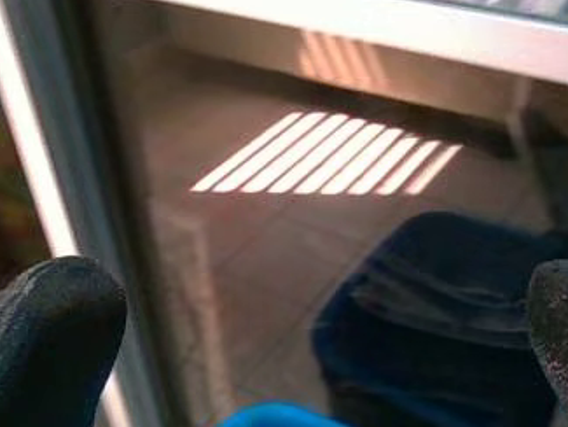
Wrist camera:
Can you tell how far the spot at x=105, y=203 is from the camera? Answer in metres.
I'd estimate 0.701 metres.
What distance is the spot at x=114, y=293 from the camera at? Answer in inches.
I'd say 3.9 inches.
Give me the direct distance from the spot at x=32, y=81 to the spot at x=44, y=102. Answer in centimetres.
2.4 centimetres
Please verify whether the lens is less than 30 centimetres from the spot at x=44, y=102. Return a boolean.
False
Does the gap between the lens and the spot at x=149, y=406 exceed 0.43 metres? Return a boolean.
True
